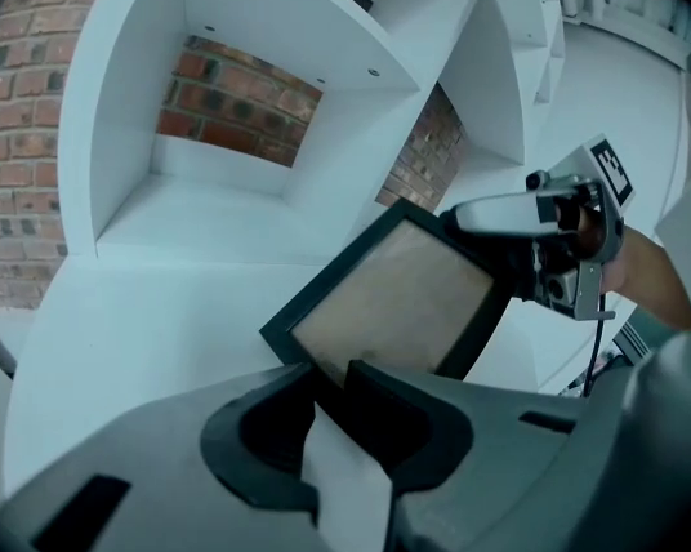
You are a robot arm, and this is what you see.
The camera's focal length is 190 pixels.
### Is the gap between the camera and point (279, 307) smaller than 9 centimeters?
no

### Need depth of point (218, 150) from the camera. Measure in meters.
0.257 meters

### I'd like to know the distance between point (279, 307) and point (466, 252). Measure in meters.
0.153 meters

